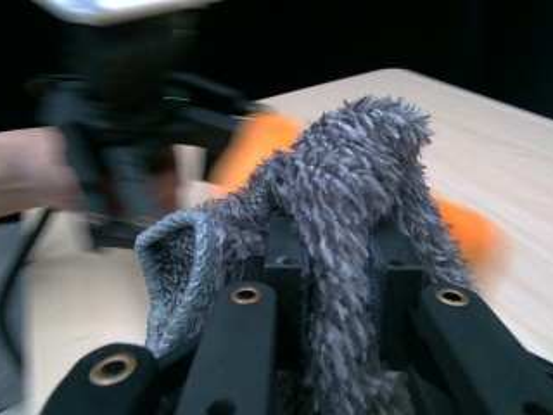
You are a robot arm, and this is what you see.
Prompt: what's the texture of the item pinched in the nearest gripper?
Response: it's fuzzy, with short shaggy tufts all over.

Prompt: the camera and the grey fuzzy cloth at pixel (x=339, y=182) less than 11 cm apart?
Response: Yep.

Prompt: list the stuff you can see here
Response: grey fuzzy cloth, black grippers, blurry orange object, part of a hand, light wood table

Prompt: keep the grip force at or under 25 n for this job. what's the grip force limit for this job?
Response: the grip force limit is 25 n.

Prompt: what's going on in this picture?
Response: a black gripper holds up a fuzzy grey cloth over a light wooden table, with a blurry orange item, another dark gripper-like device and part of a hand behind it.

